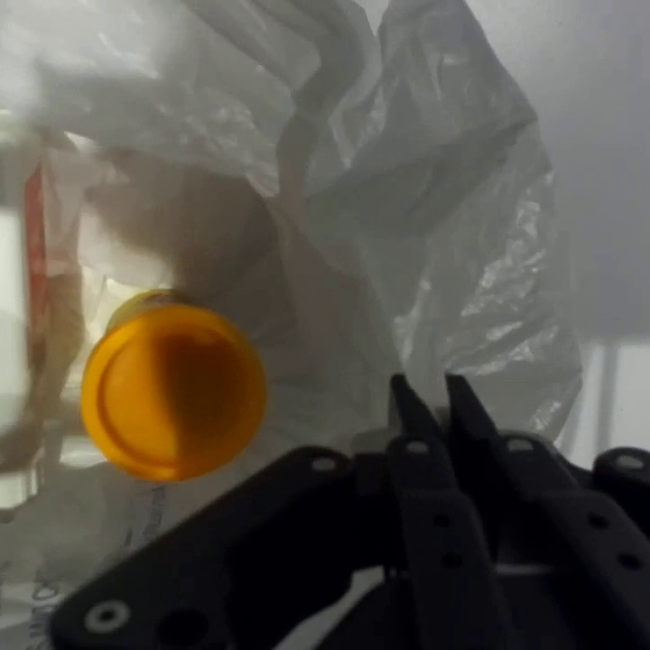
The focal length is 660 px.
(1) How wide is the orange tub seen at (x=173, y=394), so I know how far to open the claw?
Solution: I'd say 5.1 cm.
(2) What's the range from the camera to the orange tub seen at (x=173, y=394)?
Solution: About 18.3 cm from the camera.
